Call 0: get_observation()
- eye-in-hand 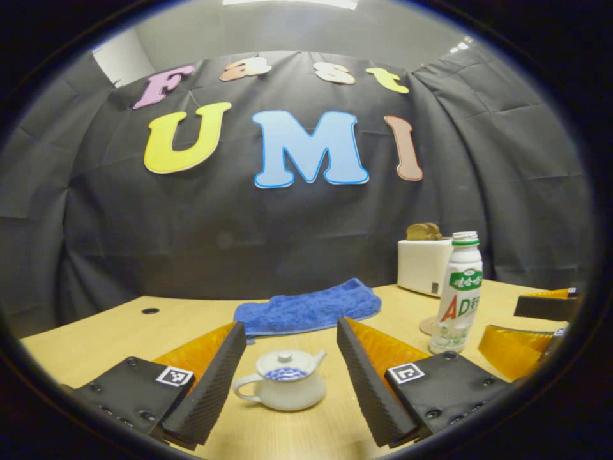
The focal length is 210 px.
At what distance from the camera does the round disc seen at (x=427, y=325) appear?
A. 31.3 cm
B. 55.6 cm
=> A
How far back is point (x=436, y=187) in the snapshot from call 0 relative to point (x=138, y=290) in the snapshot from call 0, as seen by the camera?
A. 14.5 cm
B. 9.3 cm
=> A
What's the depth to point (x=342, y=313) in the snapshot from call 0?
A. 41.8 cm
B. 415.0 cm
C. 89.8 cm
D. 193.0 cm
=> A
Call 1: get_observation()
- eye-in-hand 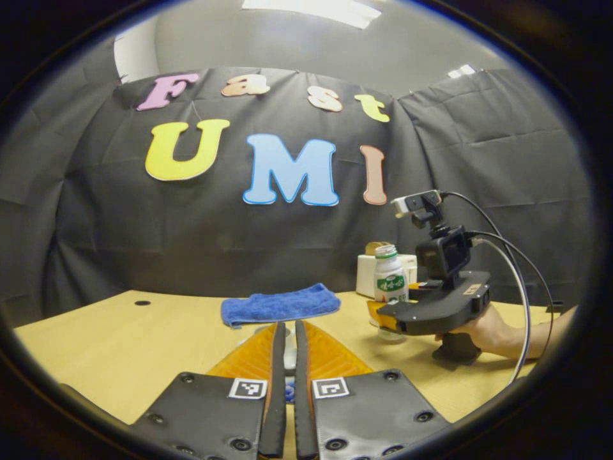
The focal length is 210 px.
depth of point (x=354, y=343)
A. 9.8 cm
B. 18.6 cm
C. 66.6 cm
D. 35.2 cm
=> D
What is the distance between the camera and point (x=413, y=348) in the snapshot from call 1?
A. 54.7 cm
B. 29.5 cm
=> B
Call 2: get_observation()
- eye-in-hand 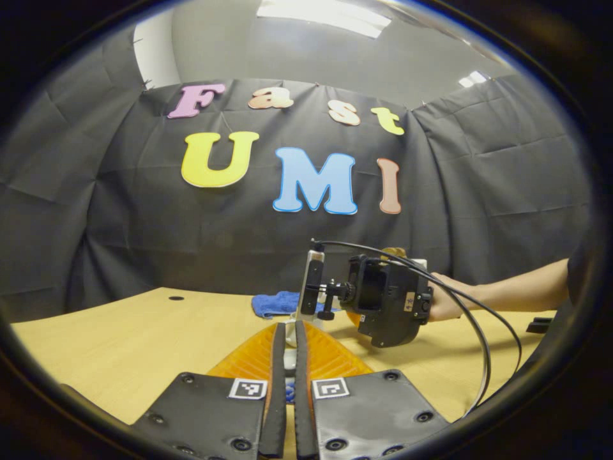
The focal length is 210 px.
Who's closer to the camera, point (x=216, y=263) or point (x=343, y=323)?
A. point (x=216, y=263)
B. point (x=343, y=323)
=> B
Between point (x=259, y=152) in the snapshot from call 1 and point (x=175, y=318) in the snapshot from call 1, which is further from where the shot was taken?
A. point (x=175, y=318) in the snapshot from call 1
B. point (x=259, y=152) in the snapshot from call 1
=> B
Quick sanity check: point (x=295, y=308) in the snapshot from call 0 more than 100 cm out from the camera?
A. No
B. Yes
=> A
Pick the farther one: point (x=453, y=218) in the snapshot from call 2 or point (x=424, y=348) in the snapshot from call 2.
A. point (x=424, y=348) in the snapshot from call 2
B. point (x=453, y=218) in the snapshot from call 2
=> B
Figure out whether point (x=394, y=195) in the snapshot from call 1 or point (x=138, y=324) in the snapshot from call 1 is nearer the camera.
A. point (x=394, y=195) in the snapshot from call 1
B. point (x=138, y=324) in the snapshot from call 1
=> B
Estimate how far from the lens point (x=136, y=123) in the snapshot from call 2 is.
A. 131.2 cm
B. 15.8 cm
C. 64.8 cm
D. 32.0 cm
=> C
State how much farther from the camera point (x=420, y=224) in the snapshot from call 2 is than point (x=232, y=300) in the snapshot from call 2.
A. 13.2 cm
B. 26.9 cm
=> B
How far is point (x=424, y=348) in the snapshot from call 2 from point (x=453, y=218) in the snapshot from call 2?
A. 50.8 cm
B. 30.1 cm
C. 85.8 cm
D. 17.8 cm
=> C
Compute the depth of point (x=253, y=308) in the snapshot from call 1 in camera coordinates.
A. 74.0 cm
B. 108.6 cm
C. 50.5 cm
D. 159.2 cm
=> C
